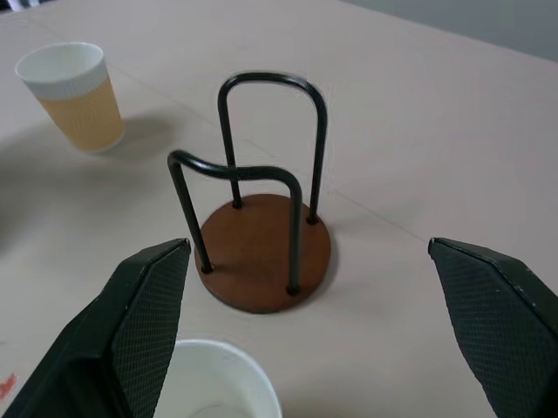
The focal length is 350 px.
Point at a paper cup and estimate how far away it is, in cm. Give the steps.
Position in the image: (88, 91)
Opposite edges: (50, 115), (107, 70)
Span in the image = √((107 - 50)² + (115 - 70)²) = 73 px
Actual span ≈ 6.8 cm
Distance = focal length × actual span / span in the image = 350 × 6.8 / 73 = 32.6 cm
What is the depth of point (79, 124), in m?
0.324
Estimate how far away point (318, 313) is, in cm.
23.8
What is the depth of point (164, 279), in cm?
8.1
